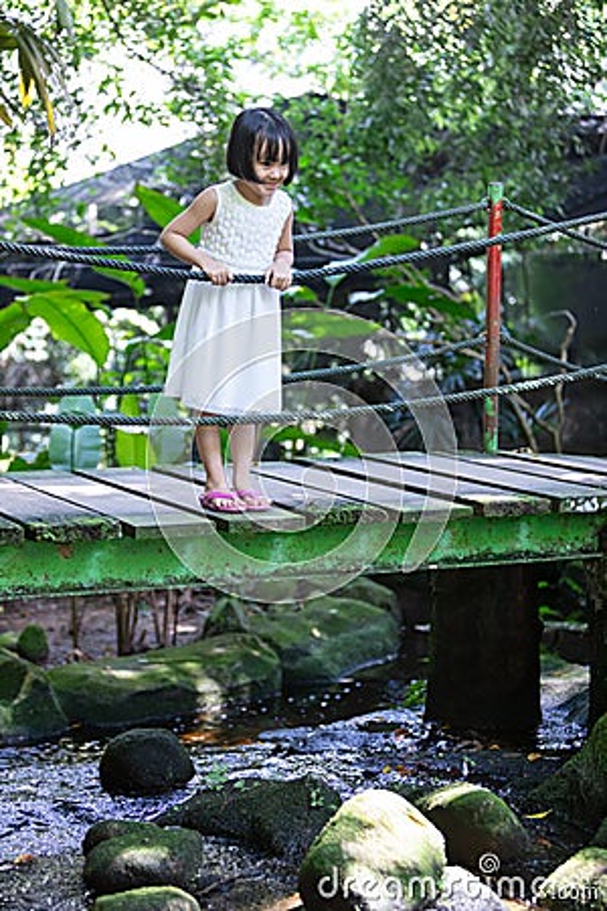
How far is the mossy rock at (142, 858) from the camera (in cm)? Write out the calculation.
Edges: (84, 858), (202, 858)
True size ≈ 32.0 cm
Apparent size = 202 − 84 = 118 px
Focal length ≈ 1410 px
Distance = focal length × true size ÷ apparent size = 1410 × 32.0 ÷ 118 = 382.4 cm
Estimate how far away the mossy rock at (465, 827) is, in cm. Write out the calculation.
Edges: (453, 784), (501, 867)
True size ≈ 27.4 cm
Apparent size = √((501 − 453)² + (867 − 784)²) = 96 px
Distance = focal length × true size ÷ apparent size = 1410 × 27.4 ÷ 96 = 402.4 cm
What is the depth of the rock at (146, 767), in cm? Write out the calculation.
Edges: (98, 765), (194, 765)
True size ≈ 32.5 cm
Apparent size = 194 − 98 = 96 px
Distance = focal length × true size ÷ apparent size = 1410 × 32.5 ÷ 96 = 477.3 cm
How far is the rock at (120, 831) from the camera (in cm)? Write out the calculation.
Edges: (82, 848), (160, 827)
True size ≈ 23.3 cm
Apparent size = √((160 − 82)² + (848 − 827)²) = 81 px
Distance = focal length × true size ÷ apparent size = 1410 × 23.3 ÷ 81 = 405.6 cm
